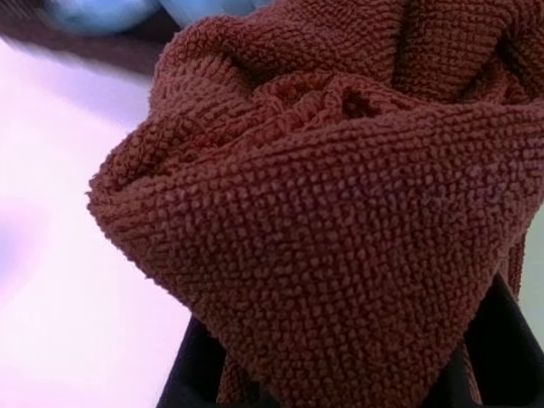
Question: How much farther into the scene does pixel (46, 333) lie than pixel (357, 293) in cm? Leave out the unit.
Answer: 36.4

Question: How much farther into the scene does pixel (63, 43) lie than pixel (375, 391) in cm? Leave out the unit.
Answer: 28.8

Question: How long would a straight line from pixel (357, 293) to pixel (70, 44) be in cm? Leave out the unit.
Answer: 32.9

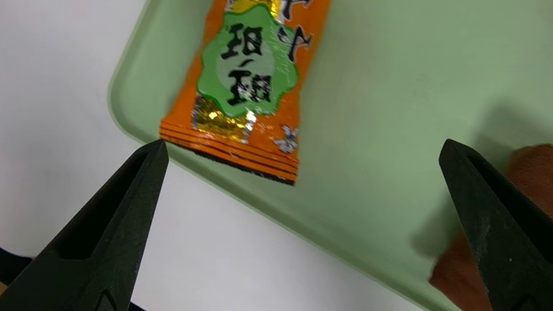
Question: How much farther into the scene does pixel (190, 21) lie than the packet at pixel (247, 76) in cm? Leave out the unit.
Answer: 4.8

Question: How much farther into the scene does pixel (254, 254) lie than pixel (491, 252) in cm? Leave out the unit.
Answer: 21.4

Question: How long would a straight line from pixel (254, 254) to the packet at pixel (247, 76) be in cm? Leave out the unit.
Answer: 15.1

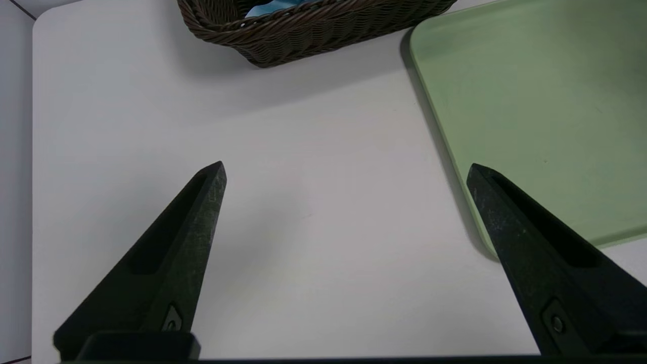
Question: How much farther into the scene does pixel (214, 96) lie than pixel (366, 281) in cm? Leave out the unit.
Answer: 6.6

Question: How long would a straight line from pixel (296, 146) to pixel (214, 96) be in cm? Leave out the unit.
Answer: 11.3

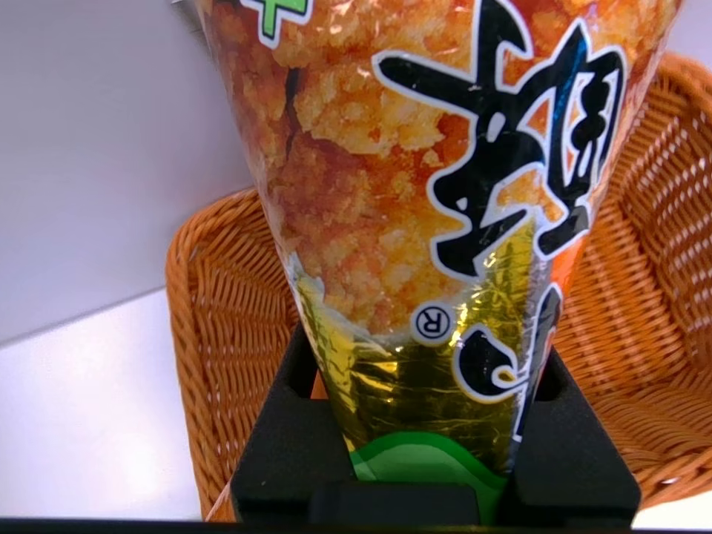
Question: How much farther into the scene does pixel (163, 244) lie than pixel (50, 203) in cm? Leave out the unit.
Answer: 7.0

Question: How long would a straight line from pixel (210, 276) to pixel (241, 306) be in cm? Leave out the unit.
Answer: 2.8

